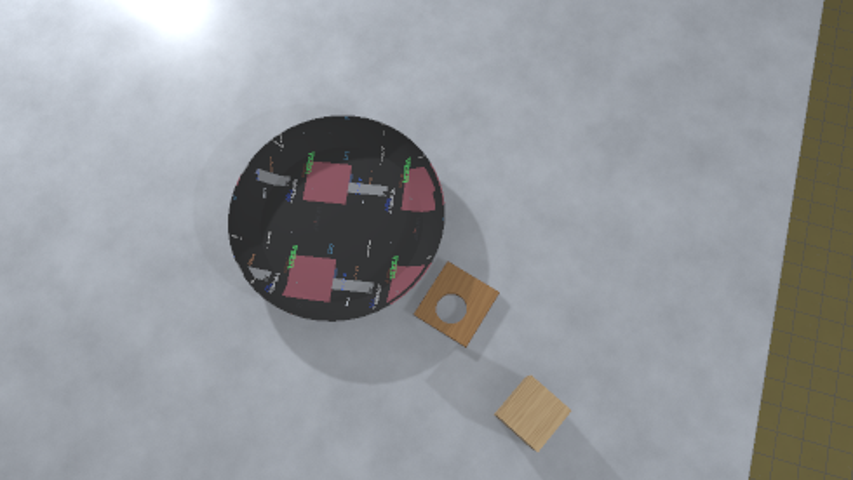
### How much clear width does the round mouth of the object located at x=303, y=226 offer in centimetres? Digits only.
23

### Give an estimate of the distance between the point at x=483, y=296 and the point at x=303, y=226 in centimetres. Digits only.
21

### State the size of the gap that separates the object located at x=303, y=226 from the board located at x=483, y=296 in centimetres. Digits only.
2

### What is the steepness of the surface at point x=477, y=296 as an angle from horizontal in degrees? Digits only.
0

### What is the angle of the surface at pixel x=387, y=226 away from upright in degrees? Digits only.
90

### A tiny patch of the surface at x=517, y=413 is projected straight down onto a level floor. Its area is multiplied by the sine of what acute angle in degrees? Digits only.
90

